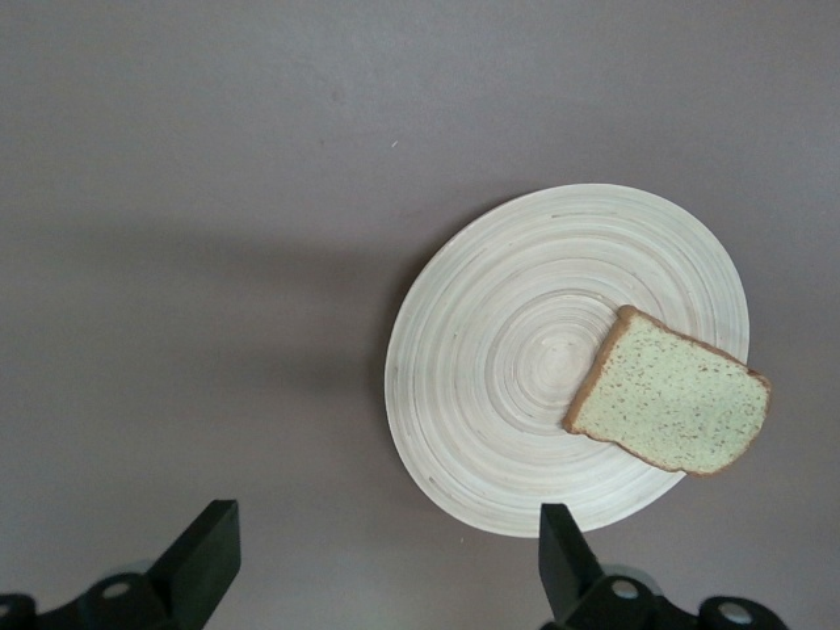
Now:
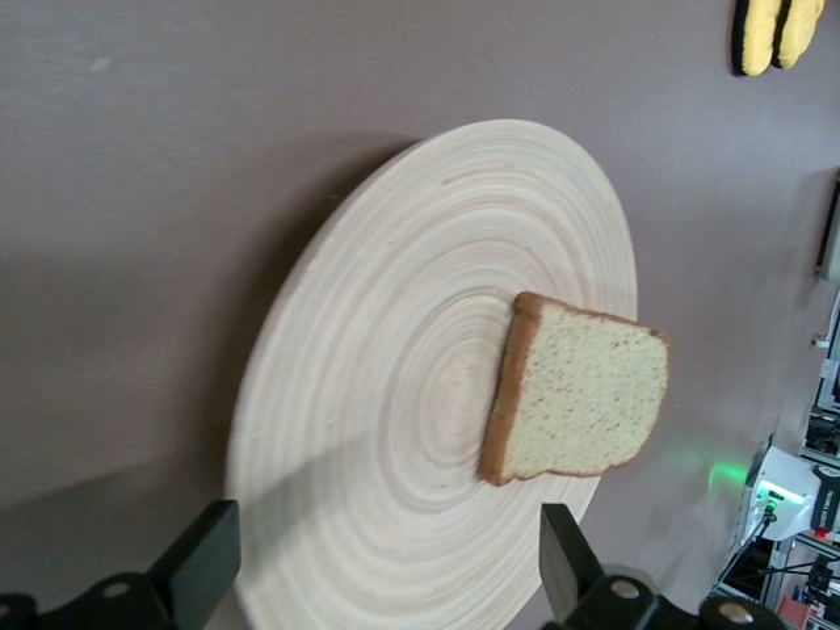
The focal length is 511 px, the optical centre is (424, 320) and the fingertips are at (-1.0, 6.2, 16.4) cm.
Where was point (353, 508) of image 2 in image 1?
[459, 392]
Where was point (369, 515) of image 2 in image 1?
[469, 402]
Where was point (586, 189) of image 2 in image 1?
[692, 240]
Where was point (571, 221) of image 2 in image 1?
[679, 262]
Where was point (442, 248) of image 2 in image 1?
[553, 256]
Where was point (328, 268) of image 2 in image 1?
[461, 248]
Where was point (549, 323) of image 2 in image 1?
[636, 330]
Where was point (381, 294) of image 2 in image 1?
[501, 273]
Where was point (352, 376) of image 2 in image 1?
[475, 313]
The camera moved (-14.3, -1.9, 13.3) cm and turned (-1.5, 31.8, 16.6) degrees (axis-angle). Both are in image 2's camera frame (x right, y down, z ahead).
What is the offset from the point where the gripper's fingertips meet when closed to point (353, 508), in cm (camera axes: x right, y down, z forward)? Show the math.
In image 1: (459, 392)
Lens distortion: small
With the camera's turn undone = (459, 392) rotated by (1.5, -31.8, -16.6) degrees = (180, 416)
Shift in x = 180 - 353 = -173 px
Pixels from centre = 180 - 424 = -244 px
Depth = (focal length * move right - pixels from centre * move ahead) / shift = (511 * (-14.3) - (-244) * 13.3) / (-173) = (-7307.3 - (-3245.2)) / (-173) = -4062.1 / (-173) = 23.5 cm
Right of the camera = (x - centre x) * depth / focal length = (353 - 424) * 23.5 / 511 = -3.3 cm
Down from the camera = (y - centre y) * depth / focal length = (508 - 320) * 23.5 / 511 = 8.6 cm
From the fingertips = (right, down, depth) - fingertips = (-3.3, 8.6, 23.5) - (-1.0, 6.2, 16.4) = (-2.3, 2.4, 7.1) cm
Between the fingers? no
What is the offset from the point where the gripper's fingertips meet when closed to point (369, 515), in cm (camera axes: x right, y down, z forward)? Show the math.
In image 1: (469, 402)
Lens distortion: small
With the camera's turn undone = (469, 402) rotated by (1.5, -31.8, -16.6) degrees = (195, 422)
Shift in x = 195 - 369 = -174 px
Pixels from centre = 195 - 424 = -229 px
Depth = (focal length * move right - pixels from centre * move ahead) / shift = (511 * (-14.3) - (-229) * 13.3) / (-174) = (-7307.3 - (-3045.7)) / (-174) = -4261.6 / (-174) = 24.5 cm
Right of the camera = (x - centre x) * depth / focal length = (369 - 424) * 24.5 / 511 = -2.6 cm
Down from the camera = (y - centre y) * depth / focal length = (515 - 320) * 24.5 / 511 = 9.3 cm
From the fingertips = (right, down, depth) - fingertips = (-2.6, 9.3, 24.5) - (-1.0, 6.2, 16.4) = (-1.6, 3.1, 8.1) cm
Between the fingers? no
